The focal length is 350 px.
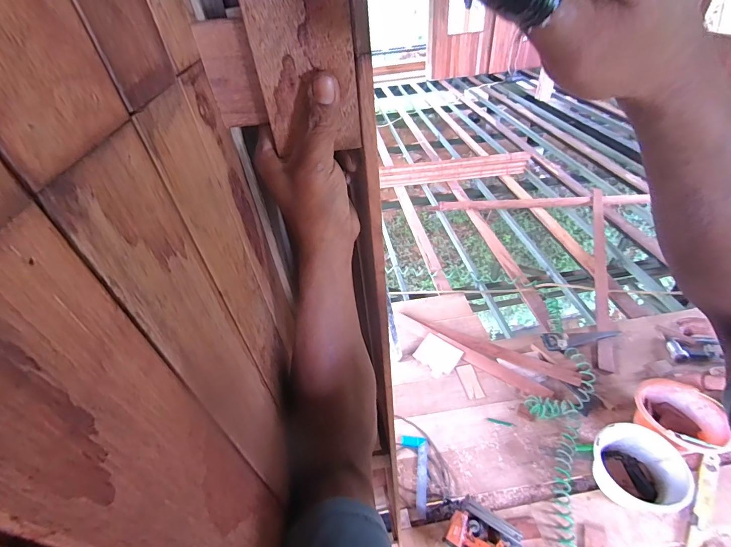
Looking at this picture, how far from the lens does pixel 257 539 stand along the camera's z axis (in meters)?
0.213

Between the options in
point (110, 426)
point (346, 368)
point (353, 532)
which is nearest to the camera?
point (110, 426)

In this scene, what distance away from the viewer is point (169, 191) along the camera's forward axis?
168mm

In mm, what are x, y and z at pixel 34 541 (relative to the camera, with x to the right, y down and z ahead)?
(-78, 63, 81)

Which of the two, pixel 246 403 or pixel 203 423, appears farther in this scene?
pixel 246 403

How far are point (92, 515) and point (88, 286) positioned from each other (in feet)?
0.218

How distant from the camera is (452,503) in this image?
126.9cm

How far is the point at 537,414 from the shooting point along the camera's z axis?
1.472 metres

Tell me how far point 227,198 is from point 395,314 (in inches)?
71.47

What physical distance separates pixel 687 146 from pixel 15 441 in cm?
31.1

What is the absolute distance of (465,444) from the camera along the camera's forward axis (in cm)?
142.9

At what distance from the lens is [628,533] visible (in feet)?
3.758

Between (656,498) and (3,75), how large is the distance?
5.916 ft

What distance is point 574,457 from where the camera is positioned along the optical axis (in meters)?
1.317

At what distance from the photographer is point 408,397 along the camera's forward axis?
1610 millimetres

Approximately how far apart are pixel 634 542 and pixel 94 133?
1697mm

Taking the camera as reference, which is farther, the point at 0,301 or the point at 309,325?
the point at 309,325

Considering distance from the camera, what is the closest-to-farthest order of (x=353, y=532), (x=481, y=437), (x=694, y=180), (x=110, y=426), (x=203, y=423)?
1. (x=110, y=426)
2. (x=203, y=423)
3. (x=694, y=180)
4. (x=353, y=532)
5. (x=481, y=437)

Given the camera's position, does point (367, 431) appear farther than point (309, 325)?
Yes

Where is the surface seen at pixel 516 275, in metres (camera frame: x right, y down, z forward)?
(0.975, 0.015, 2.229)

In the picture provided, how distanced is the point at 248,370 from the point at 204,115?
17.3 cm

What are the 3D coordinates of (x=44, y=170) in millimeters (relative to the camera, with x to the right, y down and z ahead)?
(-91, -29, 98)

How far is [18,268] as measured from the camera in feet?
0.285
